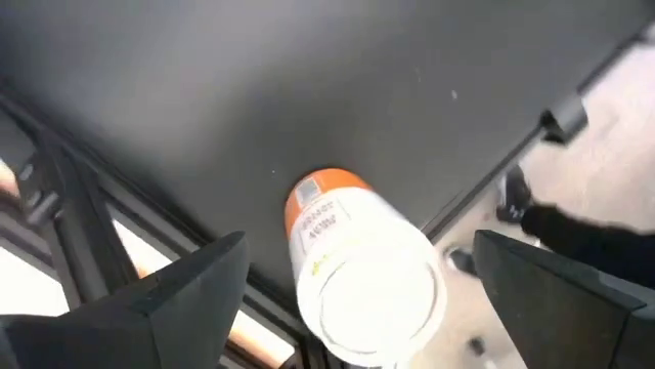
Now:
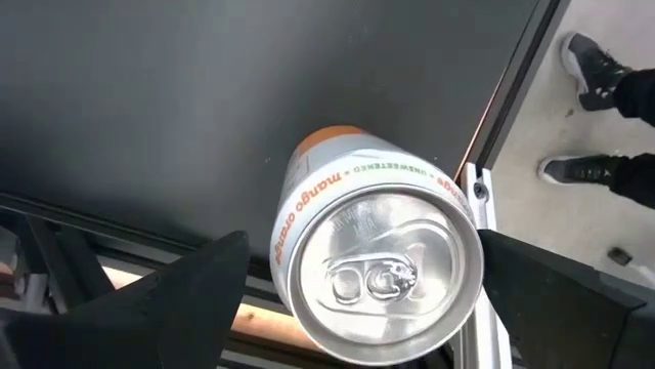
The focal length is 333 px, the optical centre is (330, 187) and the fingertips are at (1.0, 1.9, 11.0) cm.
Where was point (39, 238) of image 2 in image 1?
[57, 161]
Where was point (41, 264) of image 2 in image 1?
[59, 187]
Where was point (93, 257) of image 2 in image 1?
[103, 203]
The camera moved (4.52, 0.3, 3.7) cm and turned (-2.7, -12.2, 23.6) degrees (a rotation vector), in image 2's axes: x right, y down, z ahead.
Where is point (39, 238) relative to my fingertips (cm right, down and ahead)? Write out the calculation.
Same point in image 1: (57, 161)
Lens distortion: small
Without the rotation = (57, 161) rotated by (2.7, 12.2, -23.6) degrees = (166, 234)
Parallax in x = 166 - 39 = 127 px
Pixels from centre = 166 - 330 = -164 px
Depth = (focal length · move right - pixels from centre · move ahead) / parallax = (333 · 4.52 - (-164) · 3.7) / 127 = (1505.16 - (-606.8)) / 127 = 2111.96 / 127 = 16.6 cm
Right of the camera ≈ -14.7 cm
Down from the camera ≈ 2.6 cm
From the fingertips = (right, down, depth) - fingertips = (-14.7, 2.6, 16.6) - (1.0, 1.9, 11.0) = (-15.7, 0.7, 5.6) cm
Between the fingers? no
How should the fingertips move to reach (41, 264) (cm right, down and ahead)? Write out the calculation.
Same point in image 1: (59, 187)
Lens distortion: small
Without the rotation = (59, 187) rotated by (2.7, 12.2, -23.6) degrees = (176, 254)
Parallax in x = 176 - 41 = 135 px
Pixels from centre = 176 - 330 = -154 px
Depth = (focal length · move right - pixels from centre · move ahead) / parallax = (333 · 4.52 - (-154) · 3.7) / 135 = (1505.16 - (-569.8)) / 135 = 2074.96 / 135 = 15.4 cm
Right of the camera ≈ -13.6 cm
Down from the camera ≈ 3.6 cm
From the fingertips = (right, down, depth) - fingertips = (-13.6, 3.6, 15.4) - (1.0, 1.9, 11.0) = (-14.6, 1.7, 4.4) cm
Between the fingers? no
